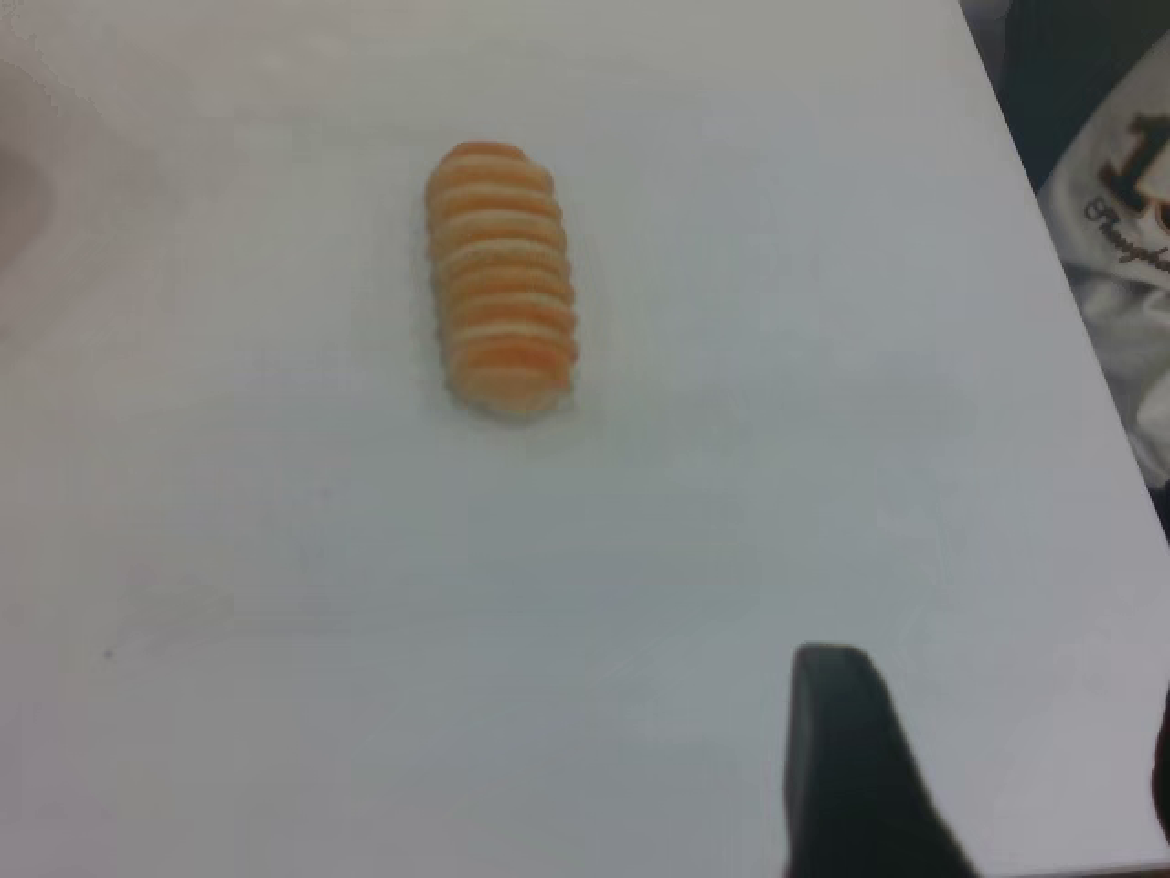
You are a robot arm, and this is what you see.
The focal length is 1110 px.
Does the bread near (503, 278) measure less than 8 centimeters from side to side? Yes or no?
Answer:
yes
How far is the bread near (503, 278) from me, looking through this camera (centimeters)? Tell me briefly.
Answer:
From where the picture was taken, the bread near (503, 278) is about 49.5 centimeters away.
